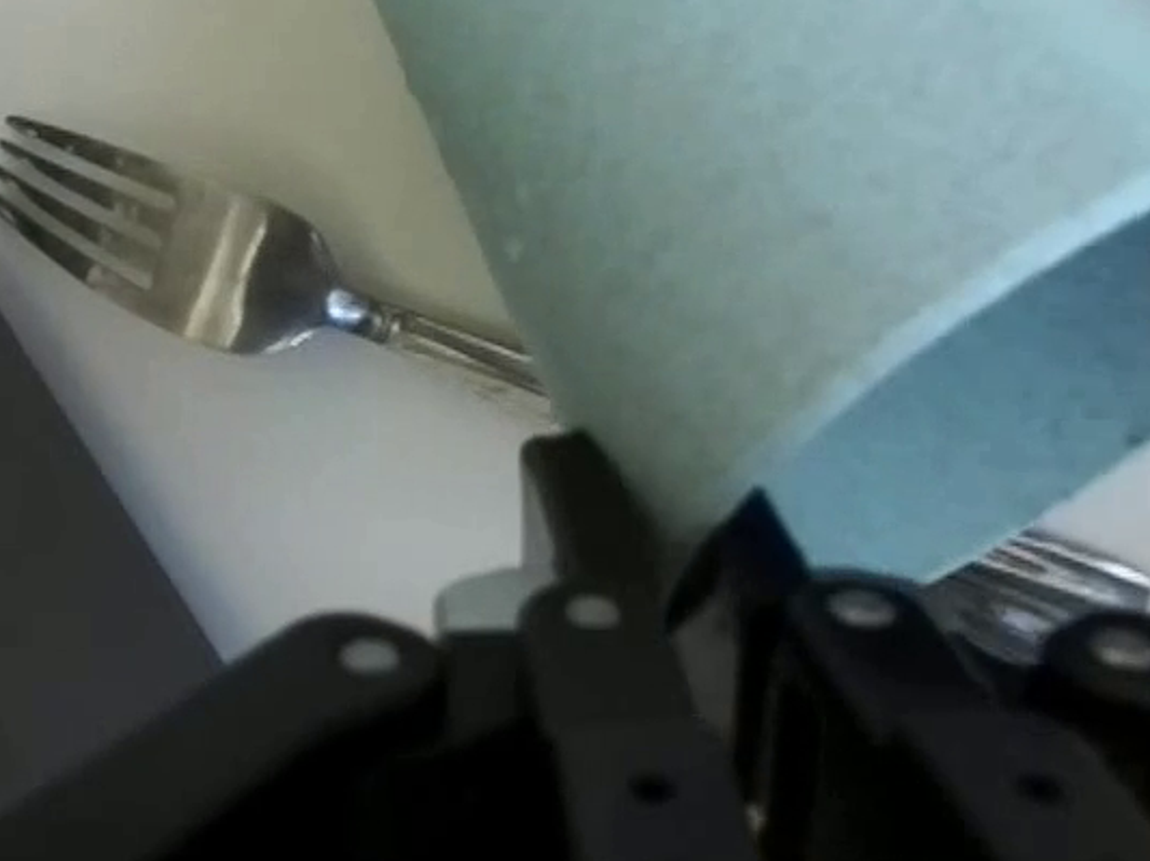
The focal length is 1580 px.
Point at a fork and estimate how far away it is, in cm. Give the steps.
Location: (184, 249)
Edges: (240, 352), (291, 212)
Span in pixels = √((291 - 240)² + (352 - 212)²) = 149 px
Real span ≈ 2.5 cm
Depth = focal length × real span / span in pixels = 1580 × 2.5 / 149 = 26.5 cm
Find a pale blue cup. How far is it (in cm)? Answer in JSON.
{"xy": [913, 195], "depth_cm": 12.8}
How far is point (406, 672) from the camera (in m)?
0.118
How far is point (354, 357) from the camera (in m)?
0.270
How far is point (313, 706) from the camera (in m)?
0.113
